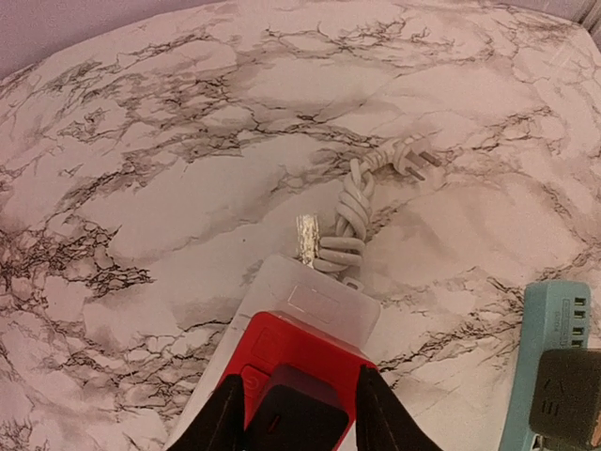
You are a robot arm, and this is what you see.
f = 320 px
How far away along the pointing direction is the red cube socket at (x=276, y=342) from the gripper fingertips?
3.1 cm
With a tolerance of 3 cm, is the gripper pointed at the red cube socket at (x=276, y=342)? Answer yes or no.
yes
